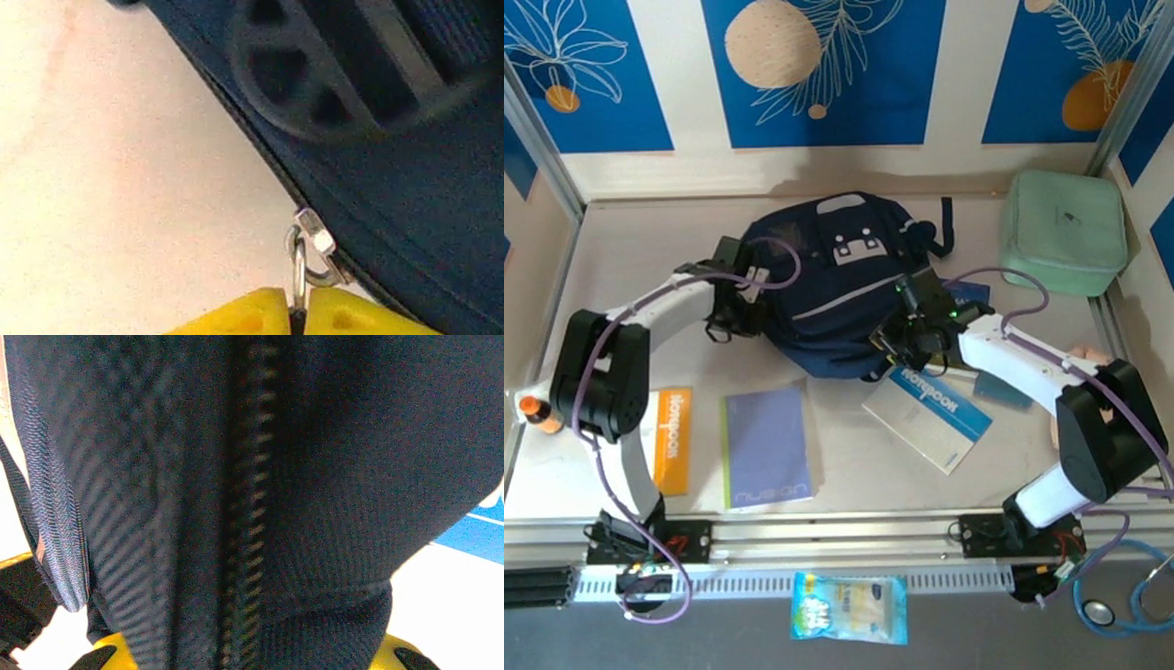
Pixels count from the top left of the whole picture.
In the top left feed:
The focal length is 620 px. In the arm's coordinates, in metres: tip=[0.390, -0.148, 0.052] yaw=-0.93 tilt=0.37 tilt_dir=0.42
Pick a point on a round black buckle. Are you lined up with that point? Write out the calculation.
Round black buckle: pixel (349, 32)
Where the gripper would land: (285, 250)
Error right in the image: about 0.006 m
Error up in the image: about 0.044 m
Image right, in the arm's axes = (cos(yaw), sin(yaw)) = (cos(-0.93), sin(-0.93)) = (0.598, -0.802)
Image up, in the arm's axes = (-sin(yaw), cos(yaw)) = (0.802, 0.598)
Move = error right * image right + error up * image up = 0.006 * (0.598, -0.802) + 0.044 * (0.802, 0.598) = (0.039, 0.021) m
Goal = tip + move = (0.390, -0.148) + (0.039, 0.021) = (0.429, -0.127) m
Length of the move = sqrt(0.039^2 + 0.021^2) = 0.044 m
Lined up (within 0.02 m)? 0.044 >= 0.02, so no
